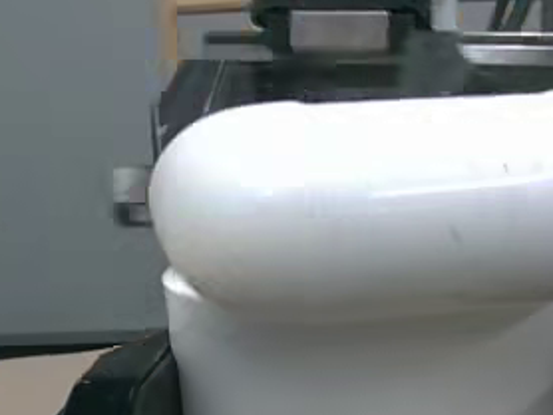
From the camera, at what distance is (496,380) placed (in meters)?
0.086

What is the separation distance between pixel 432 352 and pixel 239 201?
0.030 m

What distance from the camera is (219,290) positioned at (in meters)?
0.075

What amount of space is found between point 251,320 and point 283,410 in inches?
0.51

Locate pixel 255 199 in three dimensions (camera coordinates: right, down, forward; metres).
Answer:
(-0.002, -0.001, 0.071)

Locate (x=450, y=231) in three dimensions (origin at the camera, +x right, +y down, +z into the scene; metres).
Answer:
(0.016, 0.002, 0.072)

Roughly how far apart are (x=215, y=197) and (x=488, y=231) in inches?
0.98

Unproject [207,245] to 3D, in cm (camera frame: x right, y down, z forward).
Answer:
(-0.6, 0.4, 7.3)

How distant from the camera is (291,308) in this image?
0.246ft

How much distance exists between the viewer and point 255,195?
71 mm

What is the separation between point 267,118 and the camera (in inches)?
2.98

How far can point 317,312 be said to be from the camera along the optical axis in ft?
0.247

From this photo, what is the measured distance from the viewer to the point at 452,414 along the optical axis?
8.6 centimetres

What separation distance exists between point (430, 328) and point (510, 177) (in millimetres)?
20

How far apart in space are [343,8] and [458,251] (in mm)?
107

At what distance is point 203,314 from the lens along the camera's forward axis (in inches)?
3.28

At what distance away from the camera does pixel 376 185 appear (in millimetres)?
72
